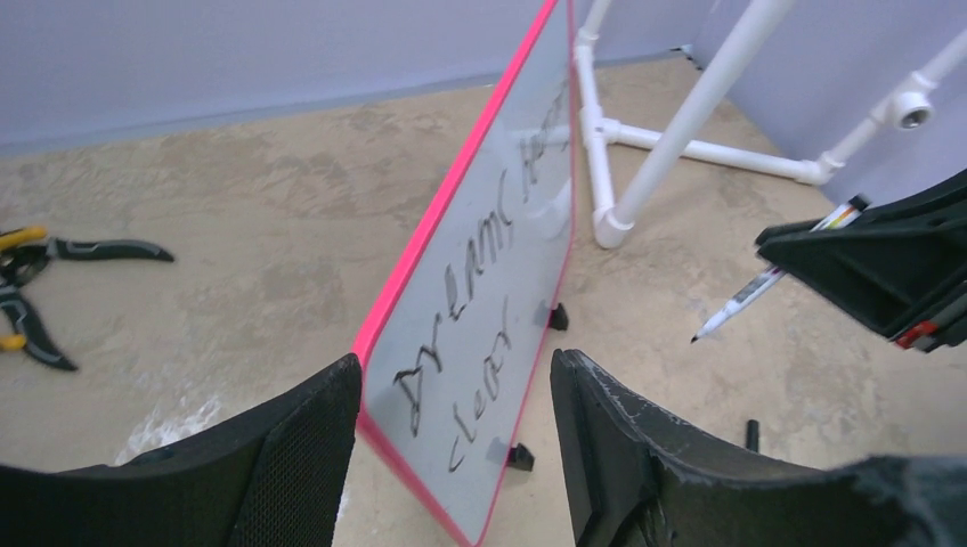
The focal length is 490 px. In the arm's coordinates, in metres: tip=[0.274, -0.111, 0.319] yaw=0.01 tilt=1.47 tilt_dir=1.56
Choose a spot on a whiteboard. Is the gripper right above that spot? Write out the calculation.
Whiteboard: pixel (454, 327)
Going straight down, the gripper lands at: (430, 461)
Gap right in the picture: about 0.006 m
Gap up in the picture: about 0.057 m
Picture right, in the arm's axes = (cos(yaw), sin(yaw)) = (cos(0.01), sin(0.01)) = (1.000, 0.010)
Picture up, in the arm's axes = (-sin(yaw), cos(yaw)) = (-0.010, 1.000)
Move = gap right * picture right + gap up * picture up = 0.006 * (1.000, 0.010) + 0.057 * (-0.010, 1.000) = (0.005, 0.057) m
Goal = tip + move = (0.274, -0.111) + (0.005, 0.057) = (0.279, -0.054) m
Distance to move = sqrt(0.005^2 + 0.057^2) = 0.057 m
Lined up (within 0.02 m)? 0.057 >= 0.02, so no
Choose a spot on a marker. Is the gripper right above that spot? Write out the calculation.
Marker: pixel (851, 210)
Going straight down, the gripper lands at: (430, 461)
Gap right in the picture: about 0.224 m
Gap up in the picture: about 0.126 m
Picture right, in the arm's axes = (cos(yaw), sin(yaw)) = (cos(0.01), sin(0.01)) = (1.000, 0.010)
Picture up, in the arm's axes = (-sin(yaw), cos(yaw)) = (-0.010, 1.000)
Move = gap right * picture right + gap up * picture up = 0.224 * (1.000, 0.010) + 0.126 * (-0.010, 1.000) = (0.223, 0.128) m
Goal = tip + move = (0.274, -0.111) + (0.223, 0.128) = (0.497, 0.017) m
Distance to move = sqrt(0.223^2 + 0.128^2) = 0.257 m
Lined up (within 0.02 m)? 0.257 >= 0.02, so no
